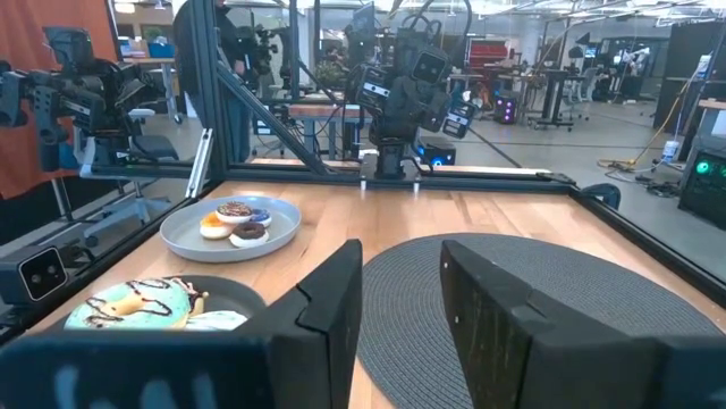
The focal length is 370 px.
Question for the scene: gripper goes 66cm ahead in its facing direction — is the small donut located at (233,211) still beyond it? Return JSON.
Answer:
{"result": false}
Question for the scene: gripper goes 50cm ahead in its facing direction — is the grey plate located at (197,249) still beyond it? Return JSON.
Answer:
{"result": false}
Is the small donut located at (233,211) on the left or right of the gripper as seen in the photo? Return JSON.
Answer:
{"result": "left"}
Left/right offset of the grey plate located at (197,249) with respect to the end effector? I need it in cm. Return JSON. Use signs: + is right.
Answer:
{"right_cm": -22.7}
